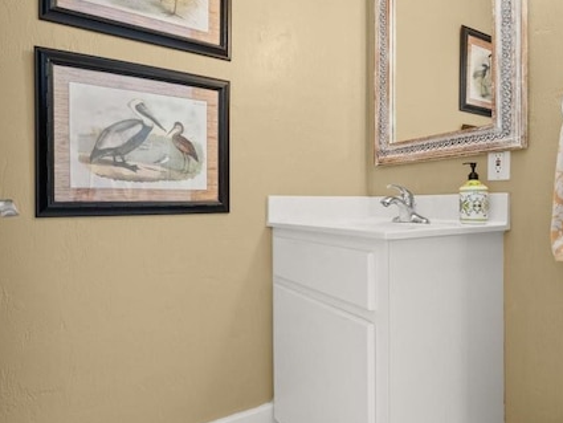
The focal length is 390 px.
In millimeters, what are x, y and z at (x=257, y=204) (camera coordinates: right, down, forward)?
(-95, -27, 1554)

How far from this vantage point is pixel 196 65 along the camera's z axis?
55.1 inches

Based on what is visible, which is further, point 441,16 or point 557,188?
point 441,16

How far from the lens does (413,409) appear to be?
111cm

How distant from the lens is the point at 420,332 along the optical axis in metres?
1.11

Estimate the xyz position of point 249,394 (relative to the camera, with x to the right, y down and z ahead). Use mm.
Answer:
(-125, 724, 1565)

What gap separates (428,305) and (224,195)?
80 centimetres

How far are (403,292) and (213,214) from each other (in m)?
0.73

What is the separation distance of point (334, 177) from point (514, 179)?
2.32 feet

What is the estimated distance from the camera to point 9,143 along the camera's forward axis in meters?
1.11

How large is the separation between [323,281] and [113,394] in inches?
31.0

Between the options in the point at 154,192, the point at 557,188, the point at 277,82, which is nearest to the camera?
the point at 557,188

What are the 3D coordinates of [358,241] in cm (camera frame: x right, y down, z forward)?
(22, 9, 111)

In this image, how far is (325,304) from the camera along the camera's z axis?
49.5 inches

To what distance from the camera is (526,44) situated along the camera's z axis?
1.21 meters

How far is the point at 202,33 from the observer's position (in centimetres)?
140

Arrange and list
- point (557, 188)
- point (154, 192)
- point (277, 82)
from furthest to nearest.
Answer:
point (277, 82)
point (154, 192)
point (557, 188)

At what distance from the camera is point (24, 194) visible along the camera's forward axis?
1136 millimetres

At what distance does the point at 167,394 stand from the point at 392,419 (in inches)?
30.6

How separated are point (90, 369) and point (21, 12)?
3.62 ft

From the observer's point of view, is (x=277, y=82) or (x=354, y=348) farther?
(x=277, y=82)

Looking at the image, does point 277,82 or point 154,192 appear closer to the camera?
point 154,192

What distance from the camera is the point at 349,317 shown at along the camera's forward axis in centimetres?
115
